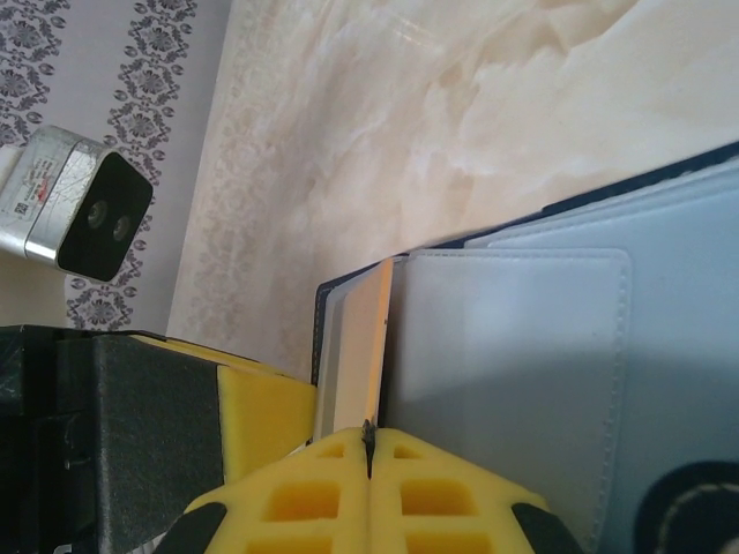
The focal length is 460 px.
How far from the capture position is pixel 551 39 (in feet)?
0.332

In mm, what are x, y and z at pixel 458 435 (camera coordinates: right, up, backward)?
(19, -33, -97)

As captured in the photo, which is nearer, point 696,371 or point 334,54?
point 696,371

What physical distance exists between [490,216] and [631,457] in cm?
5.9

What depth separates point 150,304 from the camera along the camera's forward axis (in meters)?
0.564

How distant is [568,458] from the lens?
0.076 m

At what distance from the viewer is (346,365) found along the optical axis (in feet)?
0.428

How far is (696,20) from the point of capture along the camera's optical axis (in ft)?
0.245

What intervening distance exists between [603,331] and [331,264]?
116mm

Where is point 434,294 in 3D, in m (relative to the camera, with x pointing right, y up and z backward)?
(0.016, -0.003, -0.114)

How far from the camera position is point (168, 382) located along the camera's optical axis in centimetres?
12.3

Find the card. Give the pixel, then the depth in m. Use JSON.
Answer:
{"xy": [352, 346], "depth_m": 0.130}

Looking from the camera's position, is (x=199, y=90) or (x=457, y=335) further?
(x=199, y=90)

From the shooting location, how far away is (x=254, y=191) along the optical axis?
0.297m

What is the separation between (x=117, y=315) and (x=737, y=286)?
0.601 meters

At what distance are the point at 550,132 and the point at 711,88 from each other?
30mm

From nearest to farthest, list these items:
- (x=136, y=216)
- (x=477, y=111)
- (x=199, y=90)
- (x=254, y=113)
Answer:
(x=477, y=111), (x=136, y=216), (x=254, y=113), (x=199, y=90)

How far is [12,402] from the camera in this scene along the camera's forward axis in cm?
11.7
